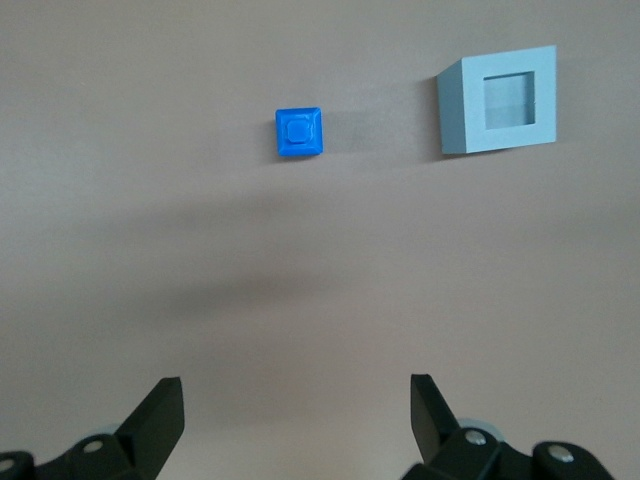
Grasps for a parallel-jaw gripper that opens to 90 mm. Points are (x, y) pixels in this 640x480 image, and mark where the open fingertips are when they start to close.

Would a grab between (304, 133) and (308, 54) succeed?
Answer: No

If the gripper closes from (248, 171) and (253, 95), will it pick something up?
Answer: No

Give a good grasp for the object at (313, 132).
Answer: [[267, 134], [331, 132]]

